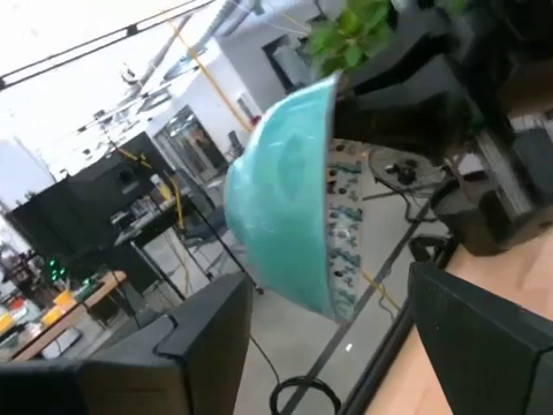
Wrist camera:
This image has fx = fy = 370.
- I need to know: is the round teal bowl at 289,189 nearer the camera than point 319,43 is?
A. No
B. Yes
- B. Yes
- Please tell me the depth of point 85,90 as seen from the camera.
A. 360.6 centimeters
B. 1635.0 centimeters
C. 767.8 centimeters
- A. 360.6 centimeters
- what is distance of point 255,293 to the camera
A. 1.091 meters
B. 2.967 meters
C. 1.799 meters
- B. 2.967 meters
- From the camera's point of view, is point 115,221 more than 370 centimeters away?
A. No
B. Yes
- A. No
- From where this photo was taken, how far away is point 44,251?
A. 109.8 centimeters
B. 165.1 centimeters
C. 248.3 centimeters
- C. 248.3 centimeters
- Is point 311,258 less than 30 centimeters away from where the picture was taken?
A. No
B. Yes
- B. Yes
